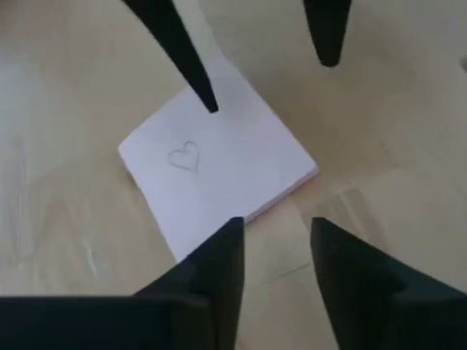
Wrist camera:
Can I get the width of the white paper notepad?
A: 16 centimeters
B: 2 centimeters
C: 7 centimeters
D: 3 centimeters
C
